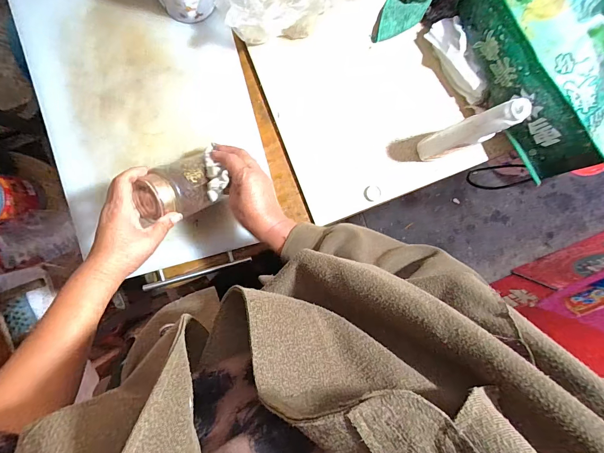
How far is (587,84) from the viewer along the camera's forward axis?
512 millimetres

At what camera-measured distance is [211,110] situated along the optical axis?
0.60 meters

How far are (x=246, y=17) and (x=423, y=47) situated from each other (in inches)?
13.25

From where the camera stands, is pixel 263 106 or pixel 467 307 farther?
pixel 263 106

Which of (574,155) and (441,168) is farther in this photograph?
(441,168)

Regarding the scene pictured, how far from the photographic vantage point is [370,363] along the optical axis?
0.22 metres

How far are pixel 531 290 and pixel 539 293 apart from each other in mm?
43

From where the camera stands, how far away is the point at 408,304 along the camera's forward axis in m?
0.23

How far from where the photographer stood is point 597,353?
90.1 cm

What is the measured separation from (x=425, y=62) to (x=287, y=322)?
1.971 feet

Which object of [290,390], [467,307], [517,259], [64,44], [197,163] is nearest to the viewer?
[290,390]

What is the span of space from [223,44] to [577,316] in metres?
1.27

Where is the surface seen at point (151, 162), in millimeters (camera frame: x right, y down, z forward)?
(-266, -114, 573)

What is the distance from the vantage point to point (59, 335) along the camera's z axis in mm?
333

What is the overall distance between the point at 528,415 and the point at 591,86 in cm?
57.6

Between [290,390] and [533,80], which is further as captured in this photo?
[533,80]

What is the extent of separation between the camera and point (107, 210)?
39.9 cm

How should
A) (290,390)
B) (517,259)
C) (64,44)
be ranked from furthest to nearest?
(517,259) → (64,44) → (290,390)

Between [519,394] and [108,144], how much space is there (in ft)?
2.08

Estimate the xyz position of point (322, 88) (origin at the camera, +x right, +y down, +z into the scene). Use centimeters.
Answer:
(3.9, -26.7, 62.9)

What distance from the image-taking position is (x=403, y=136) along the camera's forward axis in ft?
2.03

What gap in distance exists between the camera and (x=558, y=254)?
1.42 meters

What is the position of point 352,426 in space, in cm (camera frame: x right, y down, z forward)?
(2.3, 9.2, 14.9)
